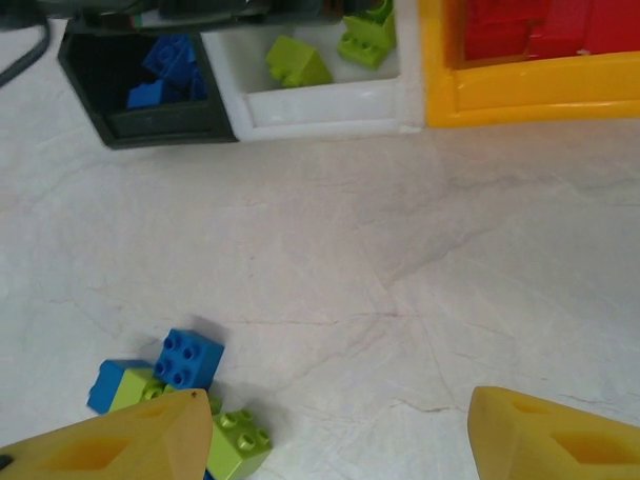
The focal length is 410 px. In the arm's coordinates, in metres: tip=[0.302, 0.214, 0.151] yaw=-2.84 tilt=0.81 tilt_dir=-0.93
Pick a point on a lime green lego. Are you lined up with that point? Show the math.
Lime green lego: at (296, 62)
Spot straight below the gripper: (426, 390)
Offset right in the image: about -0.059 m
Offset up in the image: about 0.195 m
Image right, in the arm's axes = (cos(yaw), sin(yaw)) = (cos(-2.84), sin(-2.84)) = (-0.955, -0.297)
Image up, in the arm's axes = (-sin(yaw), cos(yaw)) = (0.297, -0.955)
Move = offset right * image right + offset up * image up = -0.059 * (-0.955, -0.297) + 0.195 * (0.297, -0.955) = (0.114, -0.169) m
Target = tip + move = (0.302, 0.214) + (0.114, -0.169) = (0.416, 0.045) m
Length of the move = sqrt(0.114^2 + (-0.169)^2) = 0.204 m
Lined up (within 0.02 m)? 0.204 >= 0.02, so no
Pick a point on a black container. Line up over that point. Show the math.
Black container: at (101, 65)
Spot straight below the gripper: (426, 390)
Offset right in the image: about -0.205 m
Offset up in the image: about 0.224 m
Image right, in the arm's axes = (cos(yaw), sin(yaw)) = (cos(-2.84), sin(-2.84)) = (-0.955, -0.297)
Image up, in the arm's axes = (-sin(yaw), cos(yaw)) = (0.297, -0.955)
Move = offset right * image right + offset up * image up = -0.205 * (-0.955, -0.297) + 0.224 * (0.297, -0.955) = (0.262, -0.153) m
Target = tip + move = (0.302, 0.214) + (0.262, -0.153) = (0.564, 0.061) m
Length of the move = sqrt(0.262^2 + (-0.153)^2) = 0.303 m
Lined up before moving (within 0.02 m)? 0.303 >= 0.02, so no
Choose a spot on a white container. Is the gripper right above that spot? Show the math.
White container: at (371, 102)
Spot straight below the gripper: (426, 390)
Offset right in the image: about -0.011 m
Offset up in the image: about 0.149 m
Image right, in the arm's axes = (cos(yaw), sin(yaw)) = (cos(-2.84), sin(-2.84)) = (-0.955, -0.297)
Image up, in the arm's axes = (-sin(yaw), cos(yaw)) = (0.297, -0.955)
Move = offset right * image right + offset up * image up = -0.011 * (-0.955, -0.297) + 0.149 * (0.297, -0.955) = (0.055, -0.139) m
Target = tip + move = (0.302, 0.214) + (0.055, -0.139) = (0.357, 0.075) m
Length of the move = sqrt(0.055^2 + (-0.139)^2) = 0.149 m
Lined up (within 0.02 m)? 0.149 >= 0.02, so no
